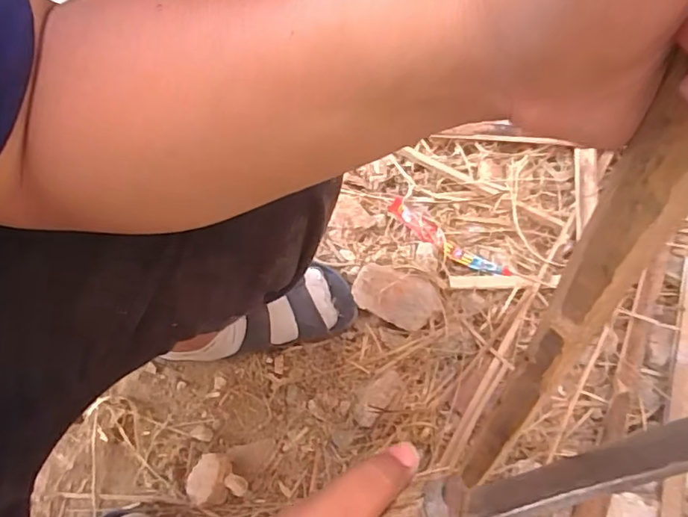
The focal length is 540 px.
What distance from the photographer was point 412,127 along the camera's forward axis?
0.19 m

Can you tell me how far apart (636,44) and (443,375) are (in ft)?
1.95

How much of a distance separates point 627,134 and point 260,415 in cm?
60.5

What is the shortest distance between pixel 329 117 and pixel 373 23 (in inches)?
1.40

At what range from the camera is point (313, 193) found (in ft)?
1.07

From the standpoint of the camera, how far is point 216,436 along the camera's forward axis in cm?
67.8

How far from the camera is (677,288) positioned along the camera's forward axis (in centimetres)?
70.4

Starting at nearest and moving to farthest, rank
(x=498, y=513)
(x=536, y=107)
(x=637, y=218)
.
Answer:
1. (x=536, y=107)
2. (x=637, y=218)
3. (x=498, y=513)

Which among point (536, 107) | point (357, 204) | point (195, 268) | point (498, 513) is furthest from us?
point (357, 204)

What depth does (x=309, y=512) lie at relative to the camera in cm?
24.3

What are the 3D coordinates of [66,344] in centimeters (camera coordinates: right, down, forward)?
(-17.7, 5.4, 34.2)

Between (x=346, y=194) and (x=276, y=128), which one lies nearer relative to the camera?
(x=276, y=128)

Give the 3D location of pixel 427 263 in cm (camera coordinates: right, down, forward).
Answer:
(11.0, 0.6, 70.7)

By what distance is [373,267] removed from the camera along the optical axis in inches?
27.74

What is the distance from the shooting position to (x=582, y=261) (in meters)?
0.22

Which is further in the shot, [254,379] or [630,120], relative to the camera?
[254,379]

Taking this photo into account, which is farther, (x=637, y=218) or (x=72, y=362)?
(x=72, y=362)

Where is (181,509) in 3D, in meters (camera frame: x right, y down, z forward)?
(-0.197, 0.305, 0.653)

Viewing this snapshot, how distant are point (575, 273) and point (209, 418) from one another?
0.57m

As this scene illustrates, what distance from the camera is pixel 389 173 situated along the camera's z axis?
0.78 m

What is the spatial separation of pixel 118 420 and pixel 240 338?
7.76 inches

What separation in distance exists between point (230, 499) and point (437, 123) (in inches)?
23.53

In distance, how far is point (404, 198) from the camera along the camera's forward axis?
75.2 centimetres
